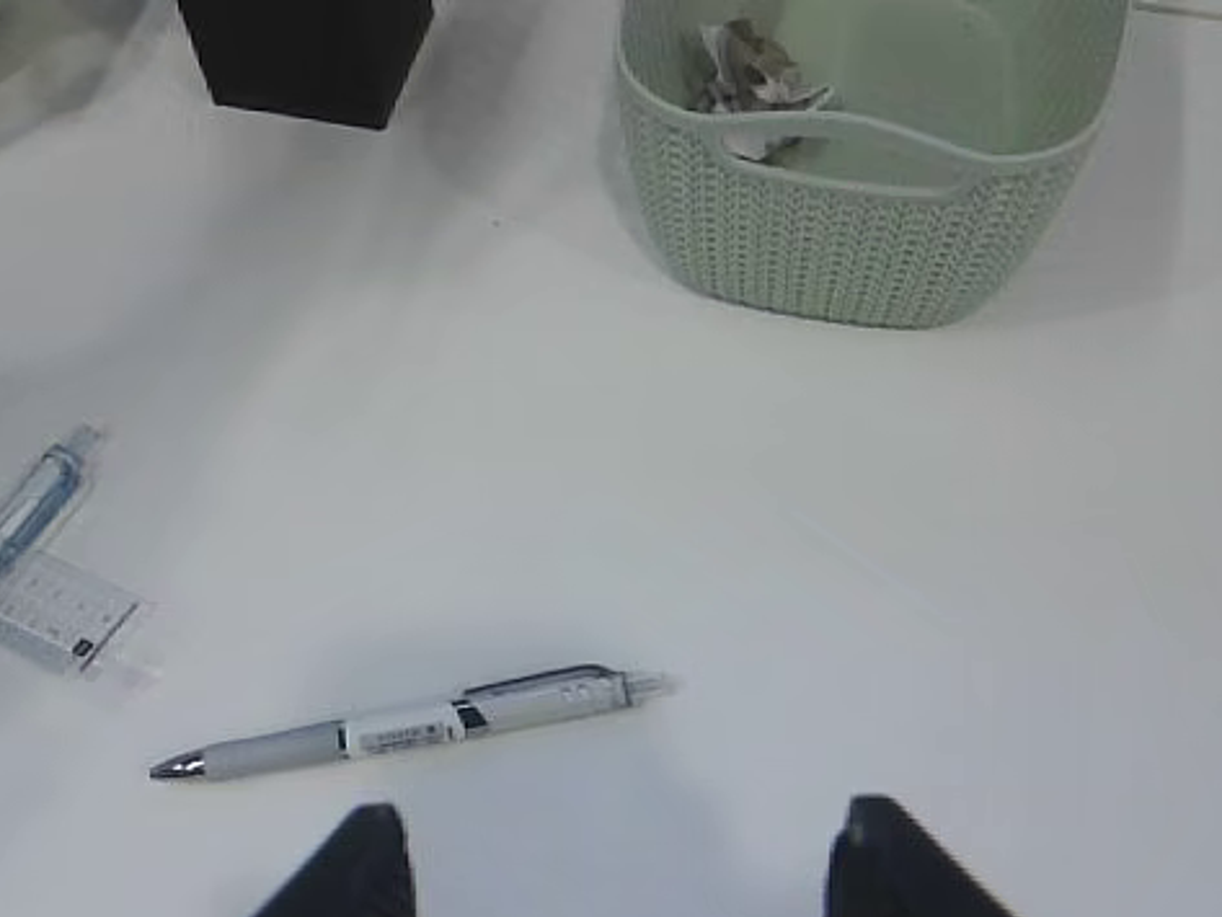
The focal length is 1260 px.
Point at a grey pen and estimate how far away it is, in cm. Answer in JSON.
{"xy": [582, 690], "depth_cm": 37.1}
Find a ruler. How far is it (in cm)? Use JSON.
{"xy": [47, 608], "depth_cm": 39.4}
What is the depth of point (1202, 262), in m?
0.458
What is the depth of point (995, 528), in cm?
40.6
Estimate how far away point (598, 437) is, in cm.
42.6
